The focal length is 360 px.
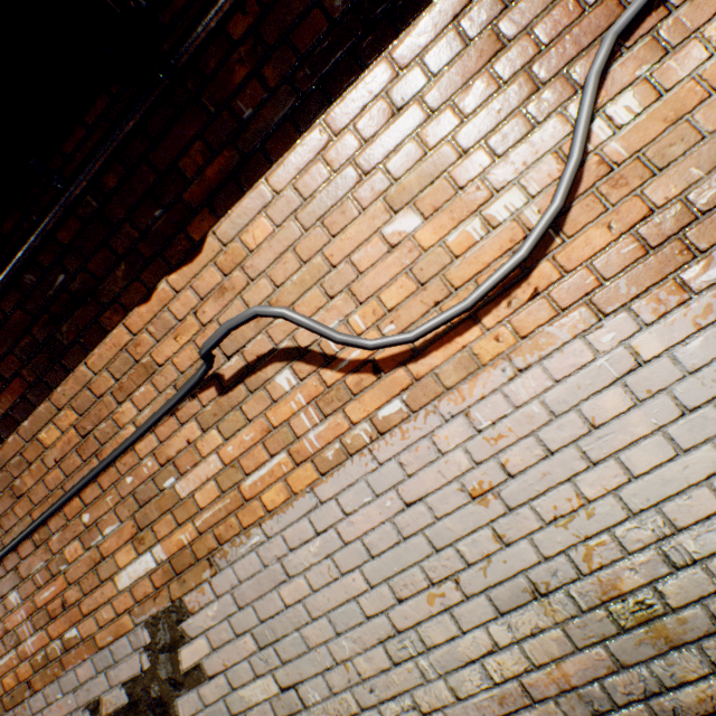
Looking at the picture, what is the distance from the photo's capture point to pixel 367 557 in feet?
4.65

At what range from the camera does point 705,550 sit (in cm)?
108

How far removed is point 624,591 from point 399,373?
999mm

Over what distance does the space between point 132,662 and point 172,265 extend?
1.94 m

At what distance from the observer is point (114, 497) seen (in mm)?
1826

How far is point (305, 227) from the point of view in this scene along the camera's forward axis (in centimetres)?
144

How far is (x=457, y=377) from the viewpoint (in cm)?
132

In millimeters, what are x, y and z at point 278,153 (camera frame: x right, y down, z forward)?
(-314, -801, 1404)

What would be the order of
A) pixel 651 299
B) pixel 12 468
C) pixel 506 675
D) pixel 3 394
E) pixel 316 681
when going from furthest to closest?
pixel 12 468 → pixel 3 394 → pixel 316 681 → pixel 506 675 → pixel 651 299

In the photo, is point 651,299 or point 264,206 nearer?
point 651,299

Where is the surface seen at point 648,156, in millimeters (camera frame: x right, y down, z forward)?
(918, -638, 1132)

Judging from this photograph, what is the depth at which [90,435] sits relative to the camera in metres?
1.83

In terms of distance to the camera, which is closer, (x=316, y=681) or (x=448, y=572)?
(x=448, y=572)

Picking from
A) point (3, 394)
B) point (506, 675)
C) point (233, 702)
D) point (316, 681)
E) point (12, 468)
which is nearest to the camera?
point (506, 675)

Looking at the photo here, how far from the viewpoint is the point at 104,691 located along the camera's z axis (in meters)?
1.84

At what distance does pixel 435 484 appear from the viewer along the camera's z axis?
1337 millimetres

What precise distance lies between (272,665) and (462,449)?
127 centimetres

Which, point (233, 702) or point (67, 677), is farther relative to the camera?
point (67, 677)

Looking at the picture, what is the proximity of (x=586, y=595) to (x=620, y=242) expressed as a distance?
1157 millimetres

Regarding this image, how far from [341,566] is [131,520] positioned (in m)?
1.13

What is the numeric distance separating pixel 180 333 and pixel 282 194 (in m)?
0.77

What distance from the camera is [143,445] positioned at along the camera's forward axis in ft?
5.76

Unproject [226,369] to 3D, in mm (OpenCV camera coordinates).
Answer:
(-588, 53, 1603)
